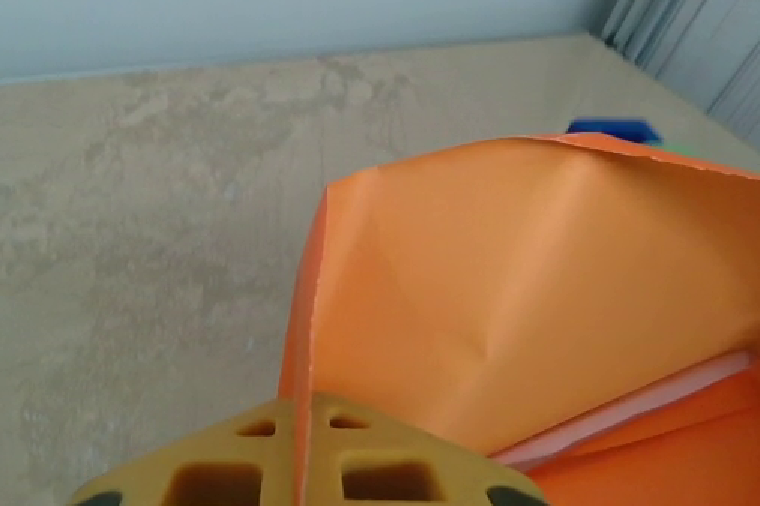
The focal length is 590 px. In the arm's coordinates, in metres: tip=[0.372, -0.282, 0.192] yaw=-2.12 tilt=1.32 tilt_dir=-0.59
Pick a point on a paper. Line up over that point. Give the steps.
Paper: at (529, 287)
Where the gripper would land: below the image
Offset right in the image ~ 0.039 m
Offset up in the image ~ 0.022 m
Image right, in the arm's axes = (cos(yaw), sin(yaw)) = (cos(-2.12), sin(-2.12)) = (-0.522, -0.853)
Image up, in the arm's axes = (-sin(yaw), cos(yaw)) = (0.853, -0.522)
Move = offset right * image right + offset up * image up = 0.039 * (-0.522, -0.853) + 0.022 * (0.853, -0.522) = (-0.002, -0.045) m
New position = tip + move = (0.372, -0.282) + (-0.002, -0.045) = (0.370, -0.327) m
Distance to move = sqrt((-0.002)**2 + (-0.045)**2) = 0.045 m
Lined up before moving (within 0.02 m)? 0.045 >= 0.02, so no
